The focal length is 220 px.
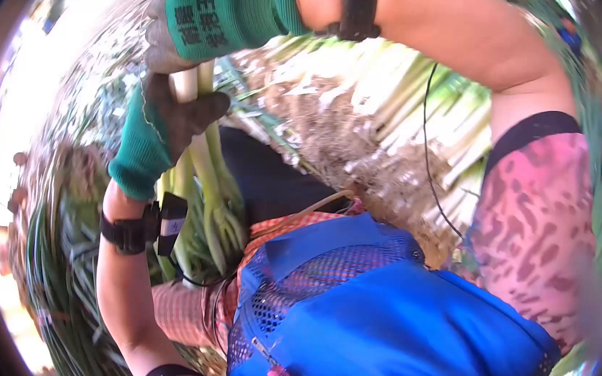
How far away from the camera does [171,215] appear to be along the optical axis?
0.201 meters

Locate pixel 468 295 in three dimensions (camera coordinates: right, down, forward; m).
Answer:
(0.116, 0.076, 0.110)

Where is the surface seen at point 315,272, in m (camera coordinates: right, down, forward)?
(0.014, 0.087, 0.217)

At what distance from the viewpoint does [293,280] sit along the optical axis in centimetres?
22.3

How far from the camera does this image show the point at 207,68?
0.555 ft

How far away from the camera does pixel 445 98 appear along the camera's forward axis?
1.764 feet

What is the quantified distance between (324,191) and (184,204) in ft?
1.018

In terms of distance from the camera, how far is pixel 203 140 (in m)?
0.228

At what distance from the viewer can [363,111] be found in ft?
1.985

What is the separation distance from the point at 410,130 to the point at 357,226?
0.463 metres

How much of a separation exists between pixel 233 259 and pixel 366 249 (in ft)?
1.163

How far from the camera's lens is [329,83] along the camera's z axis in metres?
0.626

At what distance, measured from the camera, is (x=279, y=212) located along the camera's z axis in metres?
0.443

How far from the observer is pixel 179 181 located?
0.255m

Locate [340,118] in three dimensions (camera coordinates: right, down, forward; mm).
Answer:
(116, -210, 638)

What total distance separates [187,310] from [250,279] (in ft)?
0.797
